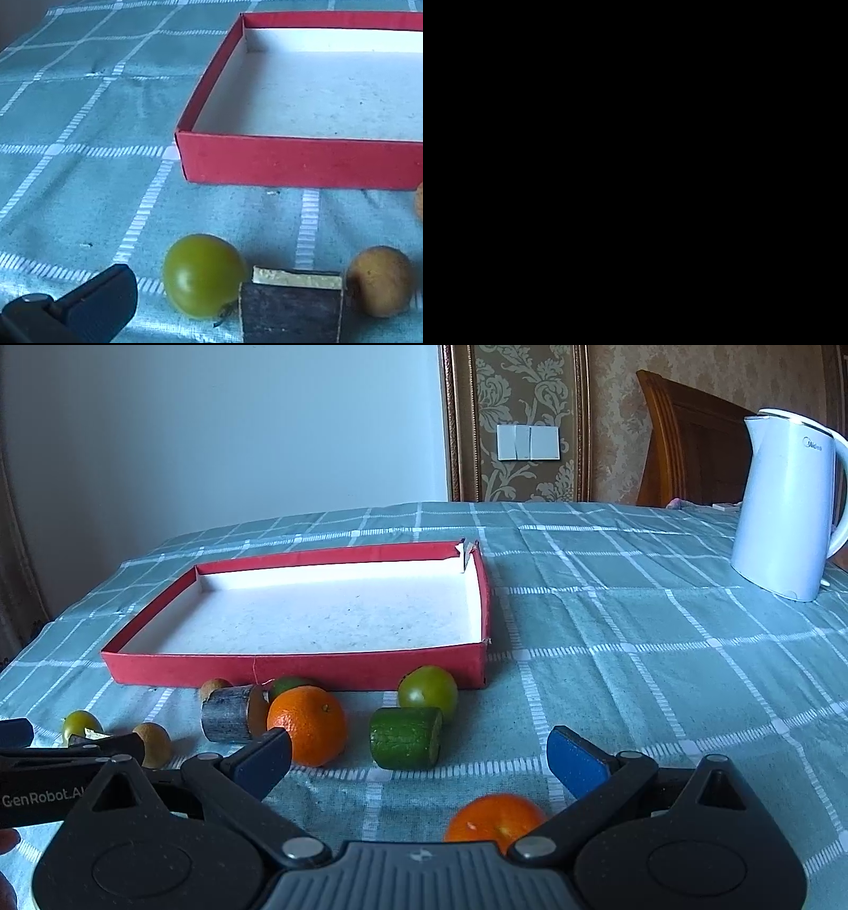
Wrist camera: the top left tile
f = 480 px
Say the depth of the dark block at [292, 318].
156 mm.
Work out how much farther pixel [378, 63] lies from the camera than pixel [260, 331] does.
196 mm.
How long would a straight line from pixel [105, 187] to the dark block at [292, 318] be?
163 mm.
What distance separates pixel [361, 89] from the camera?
325 mm.
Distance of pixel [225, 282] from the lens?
183 mm.
